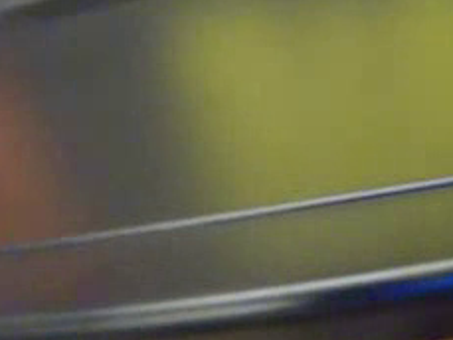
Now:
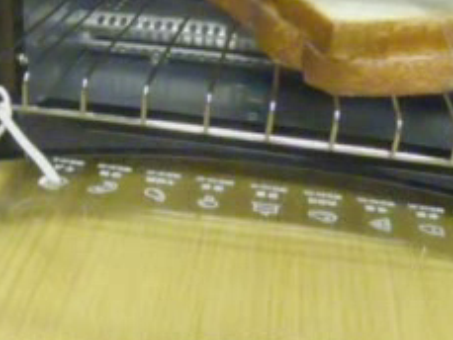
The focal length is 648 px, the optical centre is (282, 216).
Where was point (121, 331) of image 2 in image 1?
out of view
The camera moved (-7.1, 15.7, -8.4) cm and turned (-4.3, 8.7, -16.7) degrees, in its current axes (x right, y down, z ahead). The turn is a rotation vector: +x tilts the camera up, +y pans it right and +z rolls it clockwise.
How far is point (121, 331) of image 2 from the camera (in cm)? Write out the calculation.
Same point in image 1: out of view, so can't triangulate
Estimated depth ≈ 20.7 cm
